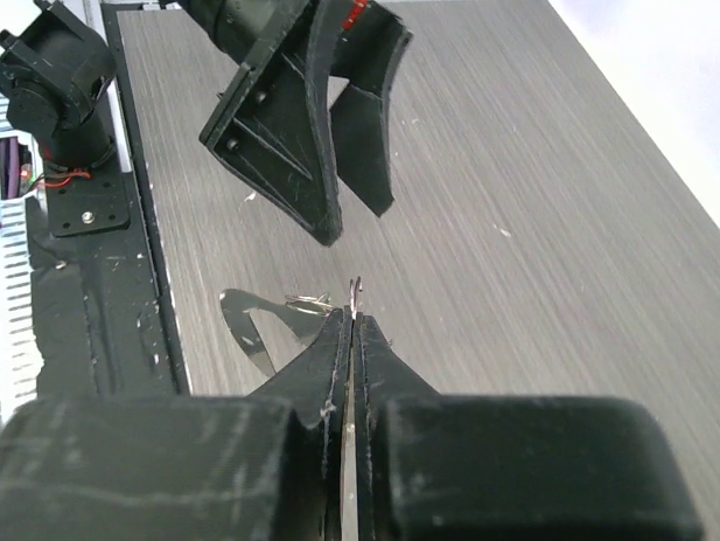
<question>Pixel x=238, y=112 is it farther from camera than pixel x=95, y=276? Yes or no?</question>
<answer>no</answer>
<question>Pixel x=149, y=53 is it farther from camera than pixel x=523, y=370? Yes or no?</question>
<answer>yes</answer>
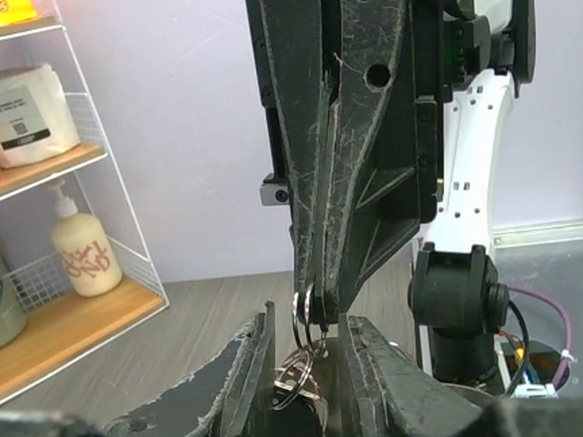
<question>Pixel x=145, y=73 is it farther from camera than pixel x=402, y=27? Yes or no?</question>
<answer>yes</answer>
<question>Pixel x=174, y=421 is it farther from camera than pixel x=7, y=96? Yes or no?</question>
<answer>no</answer>
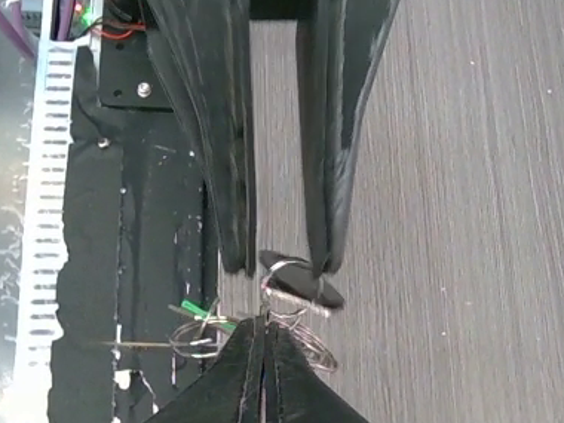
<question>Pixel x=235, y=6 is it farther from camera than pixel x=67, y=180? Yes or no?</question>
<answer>no</answer>
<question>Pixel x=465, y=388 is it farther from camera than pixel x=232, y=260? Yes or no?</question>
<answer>yes</answer>
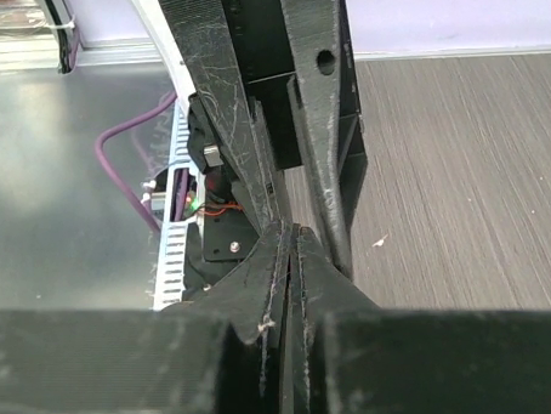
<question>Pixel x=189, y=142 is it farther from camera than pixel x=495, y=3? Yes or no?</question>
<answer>no</answer>
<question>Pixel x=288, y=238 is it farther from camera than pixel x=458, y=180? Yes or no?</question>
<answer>no</answer>
